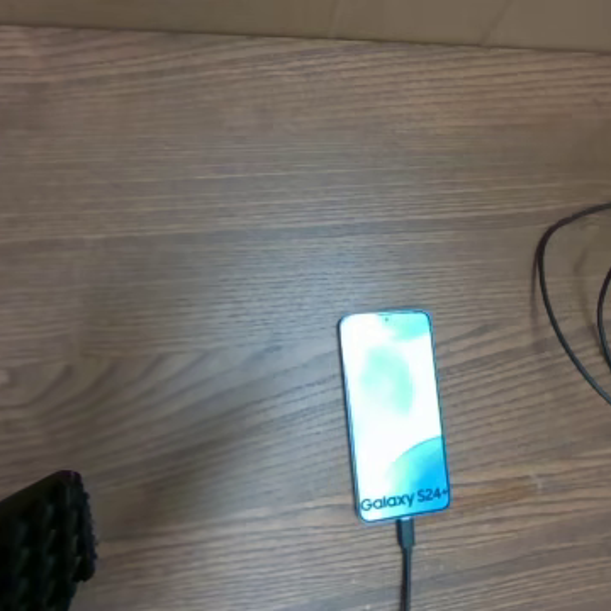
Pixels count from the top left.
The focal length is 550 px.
From the fingertips, the distance to the phone at (386, 338) comes to 342 mm.
